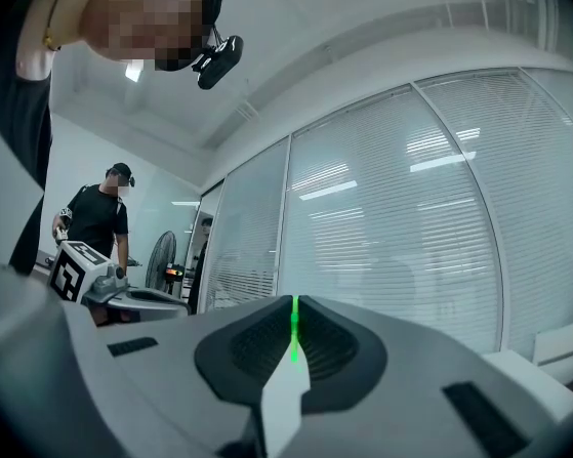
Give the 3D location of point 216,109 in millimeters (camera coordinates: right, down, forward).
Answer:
(-1080, -1809, 1881)

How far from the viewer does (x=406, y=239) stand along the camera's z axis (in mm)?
558

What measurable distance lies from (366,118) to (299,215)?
821 mm

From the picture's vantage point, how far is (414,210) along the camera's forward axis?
559mm

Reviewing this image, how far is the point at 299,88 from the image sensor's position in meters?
1.47

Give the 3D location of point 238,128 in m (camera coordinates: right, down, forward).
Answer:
(-0.810, -1.650, 2.225)

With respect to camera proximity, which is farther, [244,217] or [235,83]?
[235,83]

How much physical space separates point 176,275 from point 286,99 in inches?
88.03

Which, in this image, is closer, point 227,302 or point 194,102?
point 227,302

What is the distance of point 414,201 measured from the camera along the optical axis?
0.57m

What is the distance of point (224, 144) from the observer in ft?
7.75

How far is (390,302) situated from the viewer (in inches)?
20.97

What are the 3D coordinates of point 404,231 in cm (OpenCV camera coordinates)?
(51.0, 1.3, 57.1)

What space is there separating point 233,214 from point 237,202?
0.12 m

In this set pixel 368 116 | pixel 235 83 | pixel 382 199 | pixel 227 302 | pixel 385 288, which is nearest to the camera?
pixel 385 288

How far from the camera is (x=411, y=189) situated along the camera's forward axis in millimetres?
585

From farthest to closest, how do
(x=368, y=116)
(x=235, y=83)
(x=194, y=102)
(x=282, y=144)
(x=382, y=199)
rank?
(x=194, y=102)
(x=235, y=83)
(x=282, y=144)
(x=368, y=116)
(x=382, y=199)

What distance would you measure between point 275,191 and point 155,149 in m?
2.40

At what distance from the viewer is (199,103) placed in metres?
1.79

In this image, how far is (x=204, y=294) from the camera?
1366 mm

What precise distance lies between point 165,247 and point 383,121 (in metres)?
1.89

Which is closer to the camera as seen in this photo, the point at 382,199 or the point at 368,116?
the point at 382,199

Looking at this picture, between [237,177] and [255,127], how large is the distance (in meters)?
0.79
